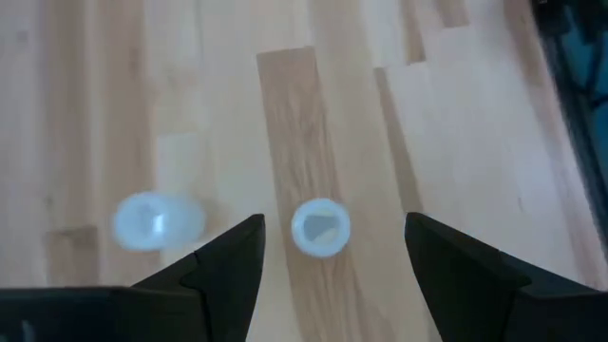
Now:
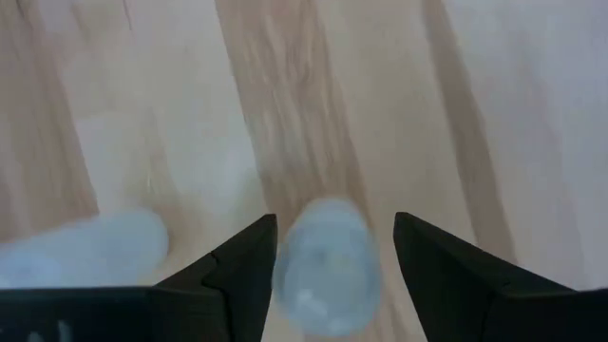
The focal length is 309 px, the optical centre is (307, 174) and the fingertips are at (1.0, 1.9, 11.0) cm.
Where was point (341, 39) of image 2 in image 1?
[334, 111]
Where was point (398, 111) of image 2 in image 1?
[365, 157]
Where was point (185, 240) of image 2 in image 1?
[218, 224]
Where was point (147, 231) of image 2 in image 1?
[194, 214]
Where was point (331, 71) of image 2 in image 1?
[326, 128]
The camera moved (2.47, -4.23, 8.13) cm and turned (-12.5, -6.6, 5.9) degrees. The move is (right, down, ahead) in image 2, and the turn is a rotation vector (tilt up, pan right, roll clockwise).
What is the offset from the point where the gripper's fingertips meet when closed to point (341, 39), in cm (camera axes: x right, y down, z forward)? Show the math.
Match in image 1: (334, 111)
Lens distortion: small
Corrected for the turn = (334, 111) rotated by (12.5, 6.6, -5.9) degrees = (363, 30)
Parallax in x = 363 - 341 = 22 px
Pixels from centre = 363 - 307 = 56 px
Depth = (focal length * move right - pixels from centre * move ahead) / parallax = (309 * 2.47 - 56 * 8.13) / 22 = (763.23 - 455.28) / 22 = 307.95 / 22 = 14.0 cm
Right of the camera = (x - centre x) * depth / focal length = (341 - 307) * 14.0 / 309 = 1.5 cm
Down from the camera = (y - centre y) * depth / focal length = (39 - 174) * 14.0 / 309 = -6.1 cm
Offset = (right, down, depth) - fingertips = (1.5, -6.1, 14.0) - (1.0, 1.9, 11.0) = (0.5, -8.0, 3.0) cm
Between the fingers? no
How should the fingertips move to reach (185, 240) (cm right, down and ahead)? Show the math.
Match in image 1: (218, 224)
Lens distortion: small
Corrected for the turn = (218, 224) rotated by (12.5, 6.6, -5.9) degrees = (258, 163)
Parallax in y = 163 - 240 = -77 px
Pixels from centre = 163 - 174 = -11 px
Depth = (focal length * move down - pixels from centre * move ahead) / parallax = (309 * (-4.23) - (-11) * 8.13) / (-77) = (-1307.07 - (-89.43)) / (-77) = -1217.64 / (-77) = 15.8 cm
Right of the camera = (x - centre x) * depth / focal length = (185 - 307) * 15.8 / 309 = -6.2 cm
Down from the camera = (y - centre y) * depth / focal length = (240 - 174) * 15.8 / 309 = 3.4 cm
Offset = (right, down, depth) - fingertips = (-6.2, 3.4, 15.8) - (1.0, 1.9, 11.0) = (-7.2, 1.5, 4.8) cm
Between the fingers? no
